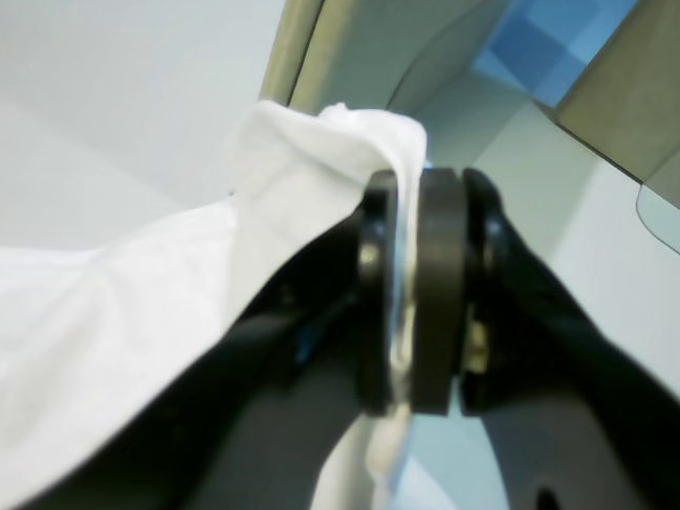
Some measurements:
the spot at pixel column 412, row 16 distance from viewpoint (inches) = 10
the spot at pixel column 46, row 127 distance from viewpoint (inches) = 13
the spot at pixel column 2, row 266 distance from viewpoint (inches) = 11
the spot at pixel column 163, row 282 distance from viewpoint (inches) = 11
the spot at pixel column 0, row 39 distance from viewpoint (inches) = 14
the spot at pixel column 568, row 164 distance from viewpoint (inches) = 17
